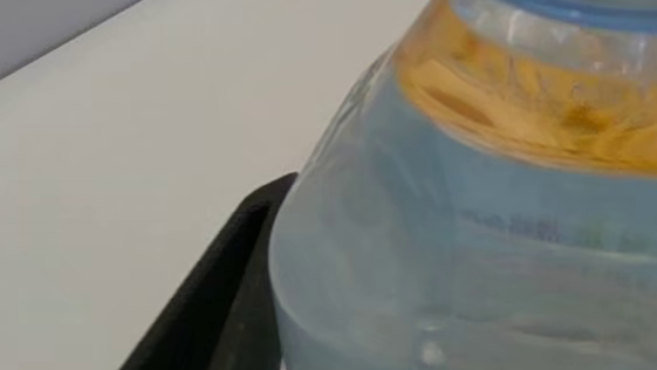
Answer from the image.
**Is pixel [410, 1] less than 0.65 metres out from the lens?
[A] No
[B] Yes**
B

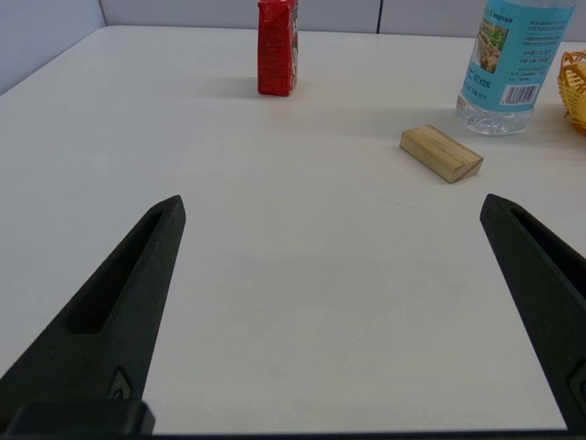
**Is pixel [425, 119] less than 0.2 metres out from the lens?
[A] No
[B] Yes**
A

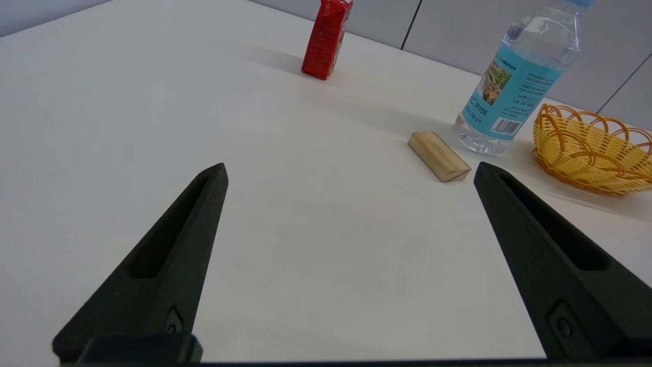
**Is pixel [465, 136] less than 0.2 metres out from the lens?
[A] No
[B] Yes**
A

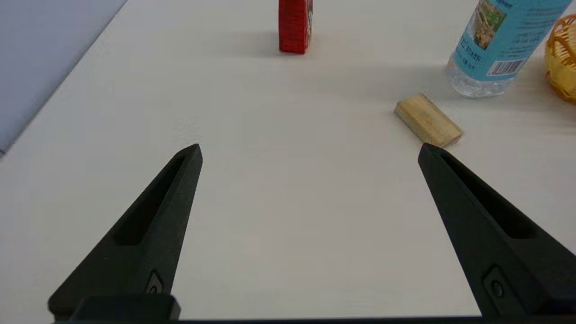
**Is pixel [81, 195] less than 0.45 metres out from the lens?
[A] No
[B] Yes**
B

